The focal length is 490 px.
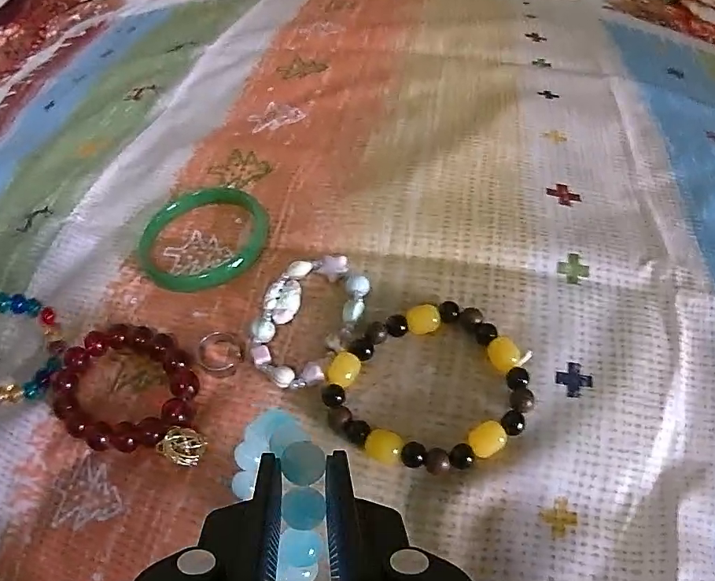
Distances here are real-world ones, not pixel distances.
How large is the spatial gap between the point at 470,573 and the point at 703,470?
0.367ft

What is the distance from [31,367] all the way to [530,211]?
0.905 feet

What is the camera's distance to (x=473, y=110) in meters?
0.31

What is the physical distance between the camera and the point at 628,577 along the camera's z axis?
0.14 metres

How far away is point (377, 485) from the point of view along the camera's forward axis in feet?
0.56

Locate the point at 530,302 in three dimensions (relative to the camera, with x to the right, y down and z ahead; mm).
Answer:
(78, 4, 210)

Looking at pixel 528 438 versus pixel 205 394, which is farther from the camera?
pixel 205 394

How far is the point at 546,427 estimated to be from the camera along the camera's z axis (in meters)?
0.18

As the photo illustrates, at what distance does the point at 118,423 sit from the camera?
0.19 m

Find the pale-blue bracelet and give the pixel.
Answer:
[292,508]

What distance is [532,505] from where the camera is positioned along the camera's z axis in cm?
15.8

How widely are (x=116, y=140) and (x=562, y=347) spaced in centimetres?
33.8

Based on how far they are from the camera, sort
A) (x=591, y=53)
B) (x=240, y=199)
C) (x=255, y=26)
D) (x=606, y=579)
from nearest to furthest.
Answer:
(x=606, y=579) → (x=240, y=199) → (x=591, y=53) → (x=255, y=26)

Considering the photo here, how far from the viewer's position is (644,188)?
0.25m

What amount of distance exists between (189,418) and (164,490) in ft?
0.11

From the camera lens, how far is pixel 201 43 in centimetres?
42.7

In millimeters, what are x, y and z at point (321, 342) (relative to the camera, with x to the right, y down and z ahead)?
(-16, 22, 210)

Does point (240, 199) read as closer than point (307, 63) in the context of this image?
Yes
